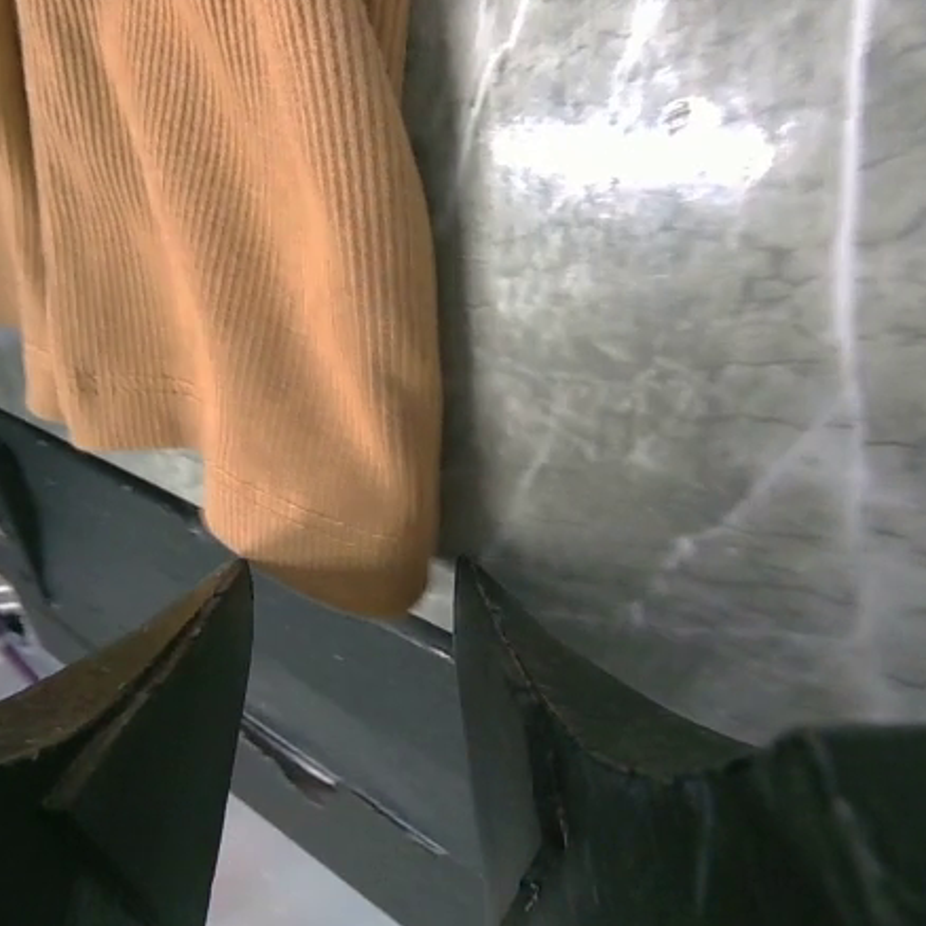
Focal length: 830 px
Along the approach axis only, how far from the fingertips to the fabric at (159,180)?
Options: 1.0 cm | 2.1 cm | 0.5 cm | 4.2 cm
4.2 cm
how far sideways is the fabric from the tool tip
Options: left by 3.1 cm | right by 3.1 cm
left by 3.1 cm
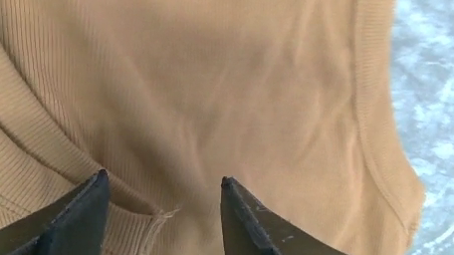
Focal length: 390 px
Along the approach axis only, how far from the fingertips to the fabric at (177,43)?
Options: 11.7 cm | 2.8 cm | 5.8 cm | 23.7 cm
5.8 cm
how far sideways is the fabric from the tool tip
Right by 0.4 cm
